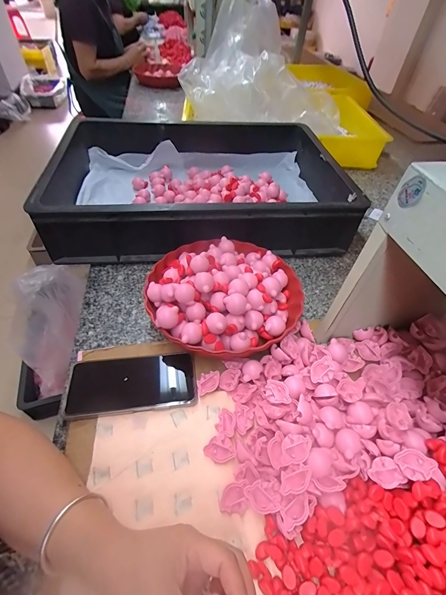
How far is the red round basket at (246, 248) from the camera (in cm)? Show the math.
Opposite edges: (143, 299), (303, 299)
Physical span ≈ 25.5 cm
Apparent span = 303 - 143 = 160 px
Focal length ≈ 290 px
Depth = focal length * physical span / apparent span = 290 * 25.5 / 160 = 46.2 cm
